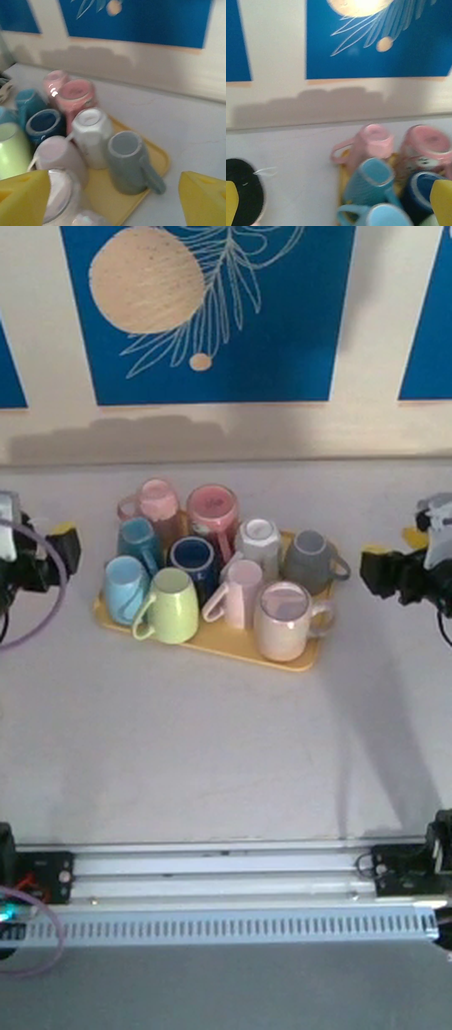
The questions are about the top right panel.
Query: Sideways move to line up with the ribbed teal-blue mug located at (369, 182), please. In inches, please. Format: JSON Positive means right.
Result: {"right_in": 2.2}
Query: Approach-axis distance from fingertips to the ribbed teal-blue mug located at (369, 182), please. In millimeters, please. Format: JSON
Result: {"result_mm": 148}
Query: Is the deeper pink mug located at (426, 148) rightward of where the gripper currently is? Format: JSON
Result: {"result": true}
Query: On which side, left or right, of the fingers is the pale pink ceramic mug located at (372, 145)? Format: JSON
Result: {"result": "right"}
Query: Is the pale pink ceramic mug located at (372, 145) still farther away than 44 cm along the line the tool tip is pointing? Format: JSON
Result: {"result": false}
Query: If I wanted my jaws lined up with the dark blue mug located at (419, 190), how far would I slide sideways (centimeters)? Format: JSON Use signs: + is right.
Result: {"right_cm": 13.7}
